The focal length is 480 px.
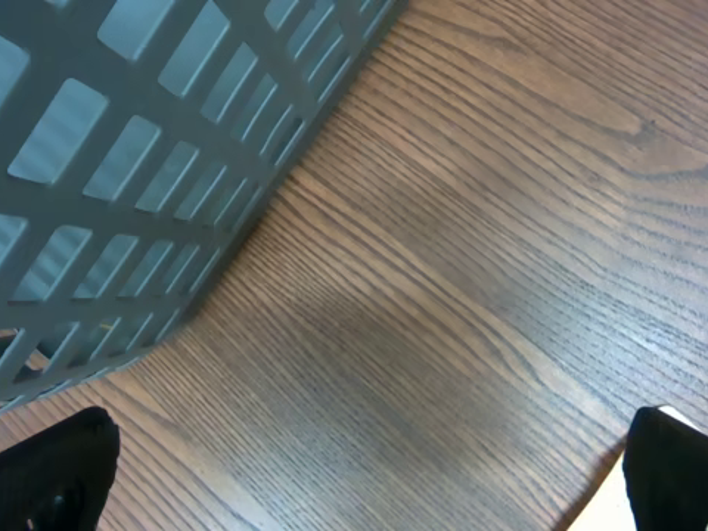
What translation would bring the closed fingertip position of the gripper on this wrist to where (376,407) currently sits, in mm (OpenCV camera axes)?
(11, 41, 158)

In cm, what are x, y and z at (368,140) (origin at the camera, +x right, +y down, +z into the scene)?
(0.8, -7.0, 26.9)

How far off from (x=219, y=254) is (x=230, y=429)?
4.06 inches

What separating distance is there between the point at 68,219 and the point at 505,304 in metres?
0.195

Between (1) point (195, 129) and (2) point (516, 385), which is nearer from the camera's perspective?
(1) point (195, 129)

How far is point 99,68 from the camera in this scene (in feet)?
0.354

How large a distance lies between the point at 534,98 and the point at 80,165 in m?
0.219

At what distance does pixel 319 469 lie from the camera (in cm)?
25.7

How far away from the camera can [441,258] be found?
254mm

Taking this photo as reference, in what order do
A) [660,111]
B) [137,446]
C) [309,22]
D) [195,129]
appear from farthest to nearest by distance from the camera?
1. [137,446]
2. [660,111]
3. [309,22]
4. [195,129]

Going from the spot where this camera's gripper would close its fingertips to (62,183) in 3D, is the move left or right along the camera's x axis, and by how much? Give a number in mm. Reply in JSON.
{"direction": "left", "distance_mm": 74}

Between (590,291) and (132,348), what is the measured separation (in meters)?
0.222

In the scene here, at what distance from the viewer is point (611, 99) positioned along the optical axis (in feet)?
0.796

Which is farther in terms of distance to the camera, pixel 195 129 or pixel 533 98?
pixel 533 98

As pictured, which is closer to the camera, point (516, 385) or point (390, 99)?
point (516, 385)

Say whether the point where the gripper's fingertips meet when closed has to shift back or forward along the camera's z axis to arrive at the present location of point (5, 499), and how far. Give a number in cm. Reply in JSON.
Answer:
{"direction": "back", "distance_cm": 2.8}

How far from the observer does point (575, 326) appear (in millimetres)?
236

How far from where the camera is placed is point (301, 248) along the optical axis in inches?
10.67

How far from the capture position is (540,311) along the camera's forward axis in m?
0.240

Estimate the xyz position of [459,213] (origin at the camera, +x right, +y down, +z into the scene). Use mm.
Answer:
(56, -28, 254)

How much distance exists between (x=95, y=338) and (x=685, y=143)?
285mm

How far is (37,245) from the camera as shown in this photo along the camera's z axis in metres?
0.125

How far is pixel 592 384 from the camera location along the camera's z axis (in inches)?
9.12

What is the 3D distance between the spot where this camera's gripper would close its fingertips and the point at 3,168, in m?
0.095

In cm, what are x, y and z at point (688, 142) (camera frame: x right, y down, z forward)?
(16.6, -6.1, 23.2)

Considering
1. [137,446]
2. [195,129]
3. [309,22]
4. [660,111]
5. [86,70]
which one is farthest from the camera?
[137,446]
